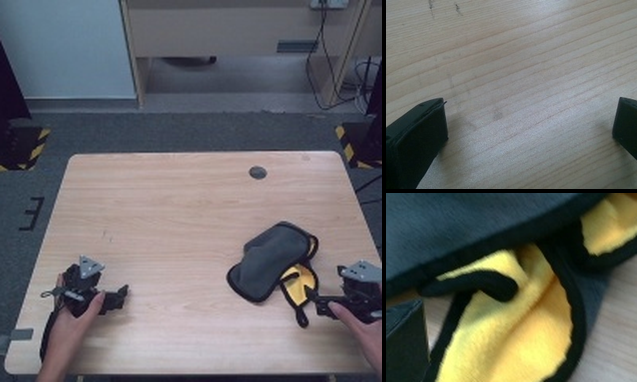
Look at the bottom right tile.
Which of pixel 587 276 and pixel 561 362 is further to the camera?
pixel 587 276

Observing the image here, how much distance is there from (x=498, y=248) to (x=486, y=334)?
0.142 ft

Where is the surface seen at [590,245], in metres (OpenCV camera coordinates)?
(0.044, -0.023, 0.158)

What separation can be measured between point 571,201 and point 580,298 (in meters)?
0.046

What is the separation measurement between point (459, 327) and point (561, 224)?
0.077m

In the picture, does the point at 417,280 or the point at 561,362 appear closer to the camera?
the point at 561,362

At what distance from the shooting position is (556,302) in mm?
155

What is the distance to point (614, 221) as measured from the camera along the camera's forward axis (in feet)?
0.530

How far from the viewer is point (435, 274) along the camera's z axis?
15.5cm

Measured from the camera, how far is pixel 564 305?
15.2 centimetres

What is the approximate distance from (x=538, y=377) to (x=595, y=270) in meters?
0.066

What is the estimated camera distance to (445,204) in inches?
5.73

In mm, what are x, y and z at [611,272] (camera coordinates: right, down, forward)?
(64, -10, 180)

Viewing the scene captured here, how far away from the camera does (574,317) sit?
0.137 m

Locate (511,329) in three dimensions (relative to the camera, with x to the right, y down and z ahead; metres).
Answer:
(0.000, 0.022, 0.149)

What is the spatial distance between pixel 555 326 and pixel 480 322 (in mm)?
39

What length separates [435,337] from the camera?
6.46 inches

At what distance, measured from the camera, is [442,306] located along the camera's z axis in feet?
0.574

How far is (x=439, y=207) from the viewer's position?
0.146 meters

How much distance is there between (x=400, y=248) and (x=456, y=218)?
34mm
